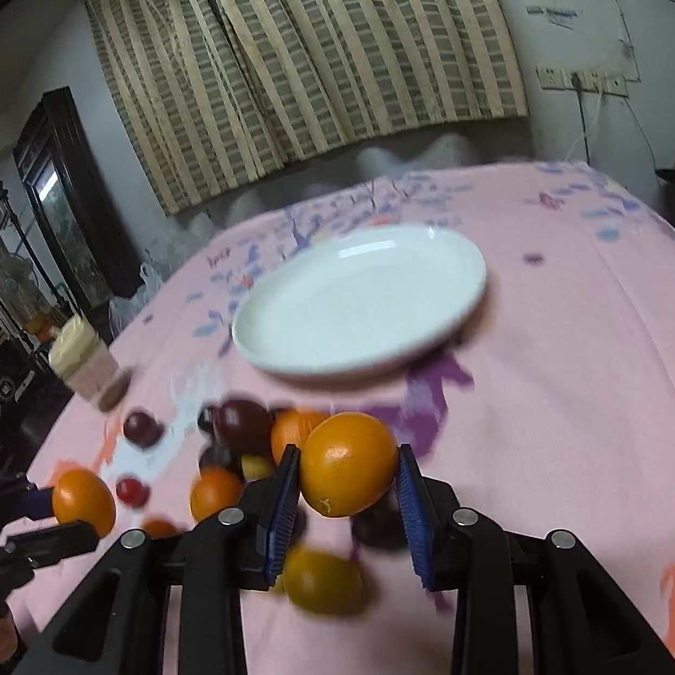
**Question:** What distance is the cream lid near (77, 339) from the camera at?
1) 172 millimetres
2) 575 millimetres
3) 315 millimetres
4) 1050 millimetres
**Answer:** 3) 315 millimetres

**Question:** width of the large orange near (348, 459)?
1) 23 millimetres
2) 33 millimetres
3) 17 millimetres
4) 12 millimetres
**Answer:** 2) 33 millimetres

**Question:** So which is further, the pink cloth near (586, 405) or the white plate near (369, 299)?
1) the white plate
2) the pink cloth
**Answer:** 1) the white plate

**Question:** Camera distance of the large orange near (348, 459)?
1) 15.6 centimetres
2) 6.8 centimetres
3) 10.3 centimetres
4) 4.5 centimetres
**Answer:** 3) 10.3 centimetres

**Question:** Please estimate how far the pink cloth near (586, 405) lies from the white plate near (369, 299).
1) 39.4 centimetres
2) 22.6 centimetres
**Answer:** 2) 22.6 centimetres

